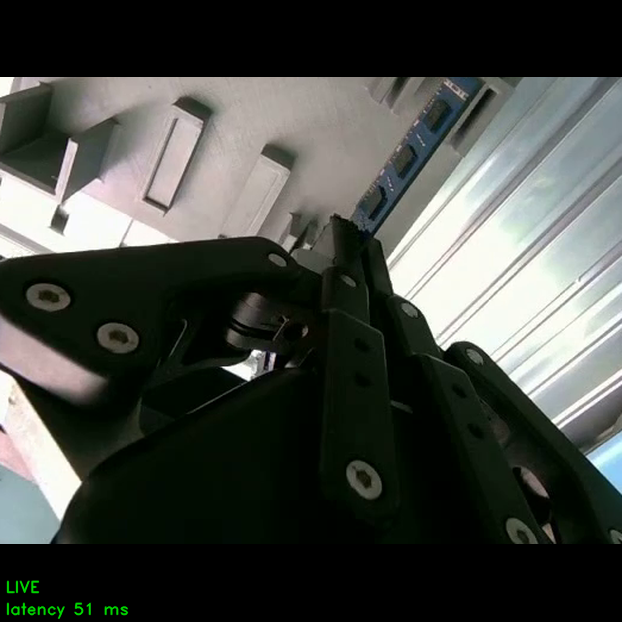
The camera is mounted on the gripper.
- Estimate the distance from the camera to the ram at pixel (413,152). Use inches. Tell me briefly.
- I'd say 5.8 inches.
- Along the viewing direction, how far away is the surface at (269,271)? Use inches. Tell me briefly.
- Roughly 4.4 inches from the viewpoint.
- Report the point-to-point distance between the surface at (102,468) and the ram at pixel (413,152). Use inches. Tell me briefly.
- Somewhere around 4.9 inches.
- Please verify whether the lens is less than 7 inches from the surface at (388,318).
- yes
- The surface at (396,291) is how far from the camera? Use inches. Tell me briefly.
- Roughly 11.3 inches.
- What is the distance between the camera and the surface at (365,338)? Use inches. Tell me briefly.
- The camera is 3.9 inches from the surface at (365,338).
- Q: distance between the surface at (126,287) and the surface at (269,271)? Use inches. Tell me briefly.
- My estimate is 1.4 inches.
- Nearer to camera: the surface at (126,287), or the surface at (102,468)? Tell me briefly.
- The surface at (102,468), by the look of it.
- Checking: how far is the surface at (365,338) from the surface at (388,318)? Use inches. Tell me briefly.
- Roughly 1.1 inches.
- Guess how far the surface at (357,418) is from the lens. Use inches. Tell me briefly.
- It's roughly 3.1 inches from the lens.
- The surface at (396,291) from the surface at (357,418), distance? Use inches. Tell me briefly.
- They're about 8.5 inches apart.
